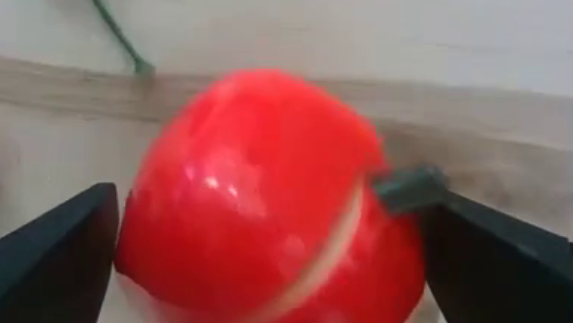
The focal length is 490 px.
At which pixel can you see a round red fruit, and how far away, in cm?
(263, 228), 8.2 cm

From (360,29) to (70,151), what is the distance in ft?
0.27

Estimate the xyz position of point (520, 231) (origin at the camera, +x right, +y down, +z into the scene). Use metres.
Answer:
(0.039, 0.011, 0.087)

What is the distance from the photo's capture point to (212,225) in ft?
0.27

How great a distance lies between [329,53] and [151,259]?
69 millimetres

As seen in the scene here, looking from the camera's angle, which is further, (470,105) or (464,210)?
(470,105)

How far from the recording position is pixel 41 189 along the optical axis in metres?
0.12

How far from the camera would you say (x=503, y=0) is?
0.12 metres

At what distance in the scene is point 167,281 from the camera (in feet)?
0.28

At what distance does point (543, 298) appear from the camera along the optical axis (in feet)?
0.25

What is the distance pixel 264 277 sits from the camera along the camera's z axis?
0.08 m

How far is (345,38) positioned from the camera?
4.88 inches

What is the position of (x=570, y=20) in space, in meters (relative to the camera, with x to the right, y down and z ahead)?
(0.071, -0.036, 0.127)

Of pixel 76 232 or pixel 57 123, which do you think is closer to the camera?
pixel 76 232

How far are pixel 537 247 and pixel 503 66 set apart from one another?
0.06 m

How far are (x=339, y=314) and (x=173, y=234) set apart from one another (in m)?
0.03

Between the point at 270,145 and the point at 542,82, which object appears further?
the point at 542,82

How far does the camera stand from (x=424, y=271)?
0.336 feet
